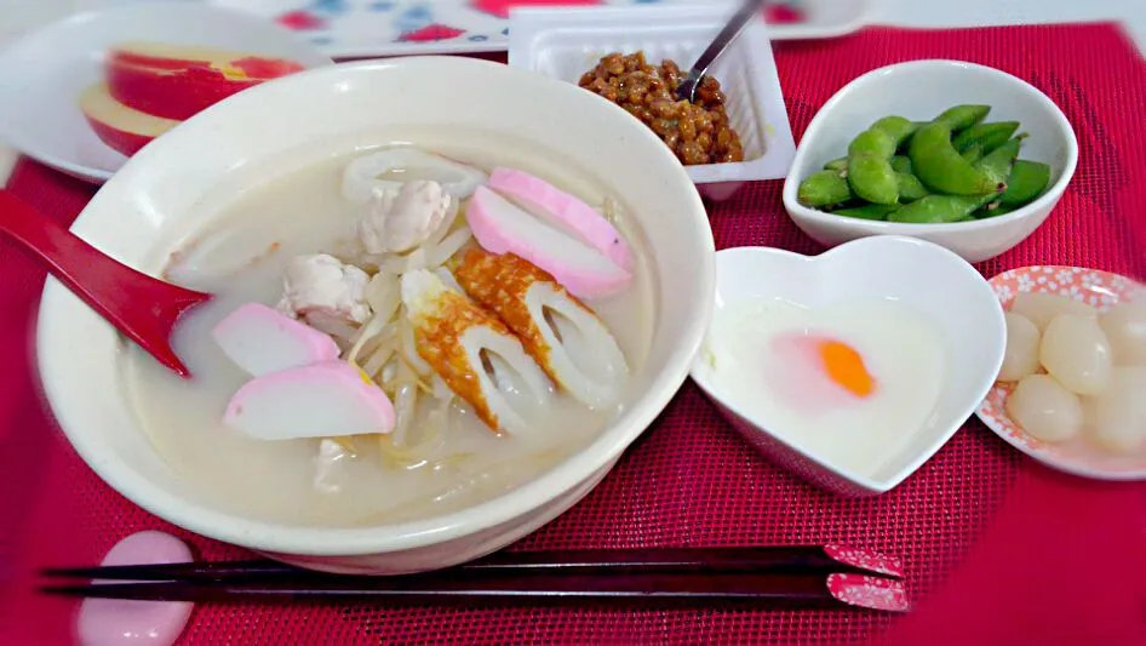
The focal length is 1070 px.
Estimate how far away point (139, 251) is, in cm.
34.0
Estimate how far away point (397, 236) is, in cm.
32.7
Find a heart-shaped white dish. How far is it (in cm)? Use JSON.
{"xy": [855, 284], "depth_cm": 36.2}
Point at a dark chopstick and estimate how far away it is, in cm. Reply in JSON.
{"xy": [515, 590], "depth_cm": 29.6}
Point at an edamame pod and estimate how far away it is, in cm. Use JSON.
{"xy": [937, 210], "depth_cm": 37.0}
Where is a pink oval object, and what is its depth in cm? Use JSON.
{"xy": [310, 404], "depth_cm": 29.5}
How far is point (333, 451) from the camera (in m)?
0.296
